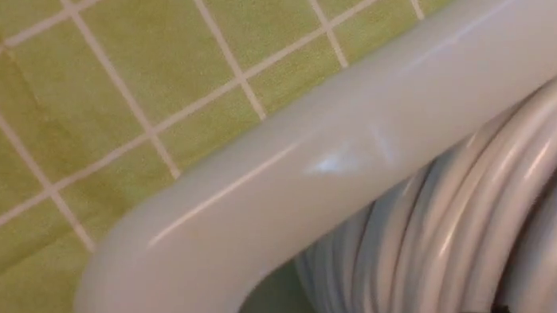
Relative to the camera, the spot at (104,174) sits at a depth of 25.2 cm.
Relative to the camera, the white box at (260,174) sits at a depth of 13.2 cm.
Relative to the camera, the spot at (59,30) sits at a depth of 24.4 cm.
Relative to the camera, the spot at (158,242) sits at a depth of 12.7 cm.
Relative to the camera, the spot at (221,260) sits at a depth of 13.1 cm.
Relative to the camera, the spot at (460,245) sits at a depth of 13.9 cm.
